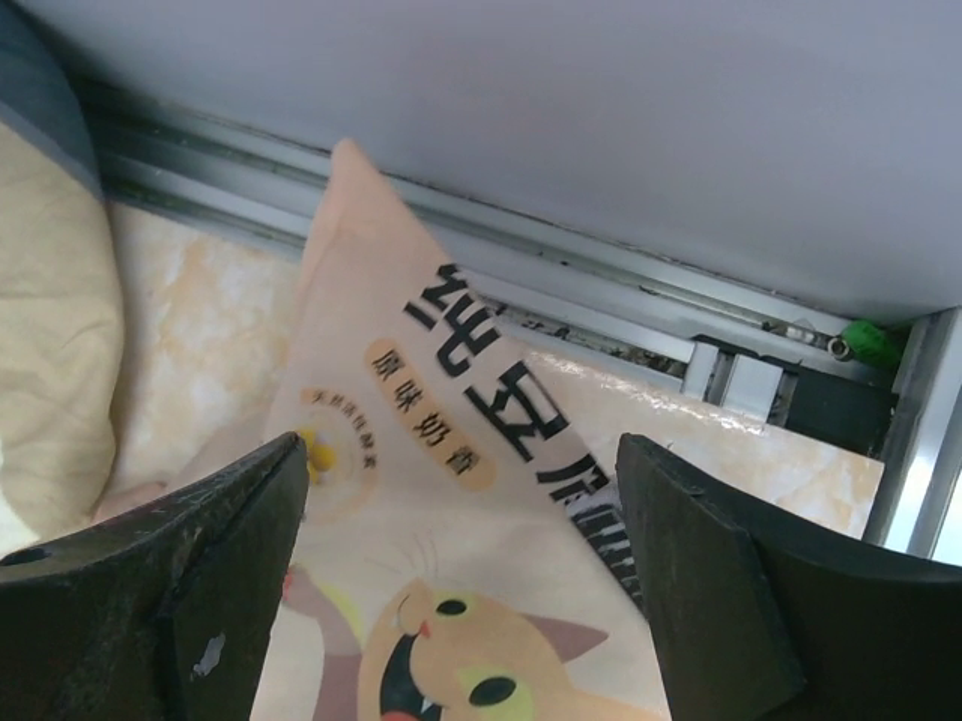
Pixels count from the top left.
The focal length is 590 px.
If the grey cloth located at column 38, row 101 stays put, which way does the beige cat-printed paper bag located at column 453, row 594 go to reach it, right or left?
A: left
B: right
A
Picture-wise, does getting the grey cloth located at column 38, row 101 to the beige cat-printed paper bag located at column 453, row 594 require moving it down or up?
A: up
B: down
B
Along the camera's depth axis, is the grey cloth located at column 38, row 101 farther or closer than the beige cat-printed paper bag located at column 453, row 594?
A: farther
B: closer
A
